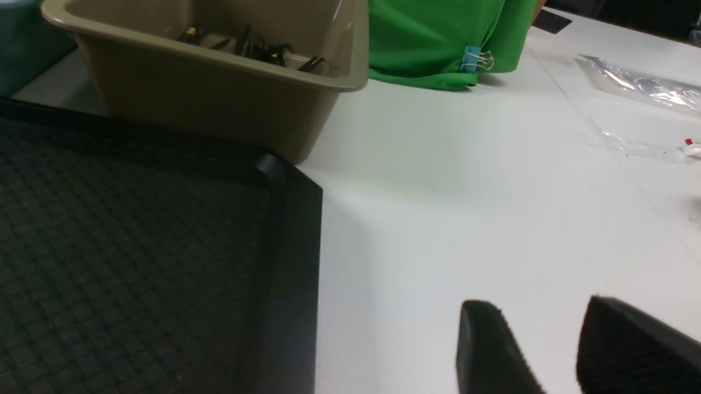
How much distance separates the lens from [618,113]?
1.932ft

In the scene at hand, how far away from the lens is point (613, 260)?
1.160 ft

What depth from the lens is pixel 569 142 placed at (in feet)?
1.645

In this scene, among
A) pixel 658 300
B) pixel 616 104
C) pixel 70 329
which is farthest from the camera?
pixel 616 104

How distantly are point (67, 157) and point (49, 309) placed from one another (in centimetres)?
13.5

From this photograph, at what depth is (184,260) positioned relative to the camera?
0.280 metres

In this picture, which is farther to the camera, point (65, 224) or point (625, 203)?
point (625, 203)

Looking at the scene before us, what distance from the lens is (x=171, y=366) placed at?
0.227m

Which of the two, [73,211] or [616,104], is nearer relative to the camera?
[73,211]

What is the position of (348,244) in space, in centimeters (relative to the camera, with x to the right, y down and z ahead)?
(-0.1, 2.8, 32.1)

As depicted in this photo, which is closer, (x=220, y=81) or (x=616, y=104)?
(x=220, y=81)

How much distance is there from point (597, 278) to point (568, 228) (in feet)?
0.172

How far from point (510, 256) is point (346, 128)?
0.186 m

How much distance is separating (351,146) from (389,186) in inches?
2.36

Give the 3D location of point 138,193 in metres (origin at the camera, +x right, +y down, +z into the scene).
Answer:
(-0.137, -0.005, 0.323)

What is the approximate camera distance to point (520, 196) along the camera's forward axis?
0.402 m

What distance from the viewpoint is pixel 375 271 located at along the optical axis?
0.306m

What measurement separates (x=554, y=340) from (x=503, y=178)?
170 mm

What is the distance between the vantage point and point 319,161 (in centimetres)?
39.6

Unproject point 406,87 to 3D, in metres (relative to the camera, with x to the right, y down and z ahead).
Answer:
(0.061, -0.125, 0.540)

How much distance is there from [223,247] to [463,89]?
1.219 ft

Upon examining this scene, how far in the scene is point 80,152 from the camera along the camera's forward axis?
34.6 cm

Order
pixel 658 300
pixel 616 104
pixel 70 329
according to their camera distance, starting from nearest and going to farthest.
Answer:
pixel 70 329 → pixel 658 300 → pixel 616 104
